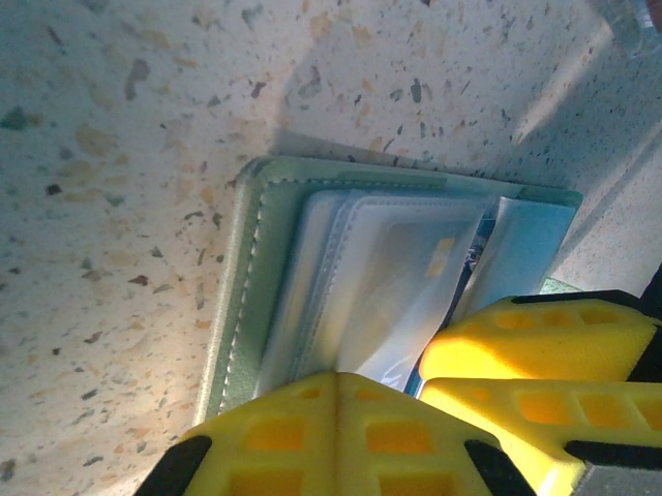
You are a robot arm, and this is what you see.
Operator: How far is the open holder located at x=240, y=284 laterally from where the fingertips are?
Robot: 1.8 centimeters left
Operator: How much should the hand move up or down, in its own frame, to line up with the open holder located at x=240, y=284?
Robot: 3.3 centimeters up
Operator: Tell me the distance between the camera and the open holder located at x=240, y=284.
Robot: 7.4 centimeters
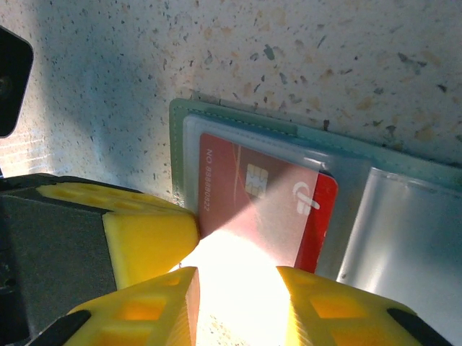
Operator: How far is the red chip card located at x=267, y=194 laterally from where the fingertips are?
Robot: 1.0 centimeters right
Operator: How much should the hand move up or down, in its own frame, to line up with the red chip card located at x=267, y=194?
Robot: 2.5 centimeters up
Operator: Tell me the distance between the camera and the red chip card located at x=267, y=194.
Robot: 9.5 centimeters
